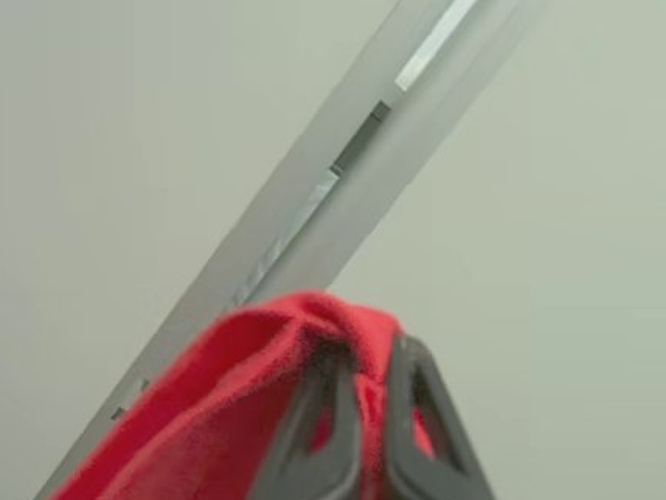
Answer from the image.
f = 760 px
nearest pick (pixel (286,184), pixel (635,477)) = pixel (286,184)
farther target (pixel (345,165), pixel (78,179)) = pixel (345,165)
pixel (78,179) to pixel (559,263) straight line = 37 centimeters
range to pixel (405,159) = 52 centimeters
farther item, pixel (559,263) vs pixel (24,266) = pixel (559,263)
